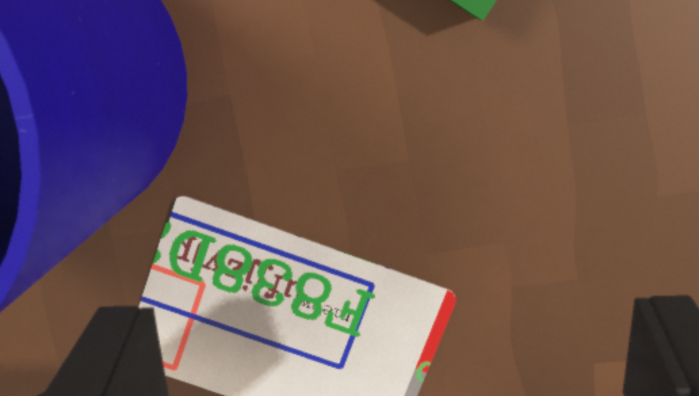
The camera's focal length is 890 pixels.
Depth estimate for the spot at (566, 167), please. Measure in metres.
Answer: 0.249 m
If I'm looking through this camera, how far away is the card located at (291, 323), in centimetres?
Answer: 26.2 cm
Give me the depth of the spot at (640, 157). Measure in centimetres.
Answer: 24.8 cm
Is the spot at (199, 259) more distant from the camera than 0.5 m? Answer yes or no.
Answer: no
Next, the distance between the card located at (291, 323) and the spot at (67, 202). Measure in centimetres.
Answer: 11.3 cm
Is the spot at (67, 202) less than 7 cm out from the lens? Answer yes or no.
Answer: no
